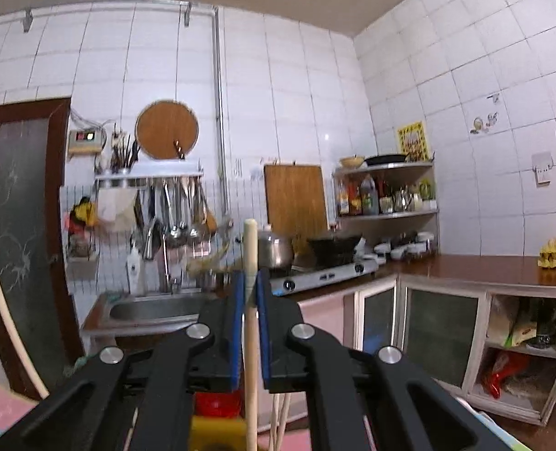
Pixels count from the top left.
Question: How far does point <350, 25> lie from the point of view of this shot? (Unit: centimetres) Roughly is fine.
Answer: 199 centimetres

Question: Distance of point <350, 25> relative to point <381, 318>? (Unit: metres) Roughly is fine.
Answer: 2.34 metres

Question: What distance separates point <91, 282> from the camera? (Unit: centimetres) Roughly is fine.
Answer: 126 centimetres

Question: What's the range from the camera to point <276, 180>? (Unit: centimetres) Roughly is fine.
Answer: 175 centimetres

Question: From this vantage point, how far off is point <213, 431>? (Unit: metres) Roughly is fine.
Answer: 0.22 metres

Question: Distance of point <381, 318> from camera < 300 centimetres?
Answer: yes

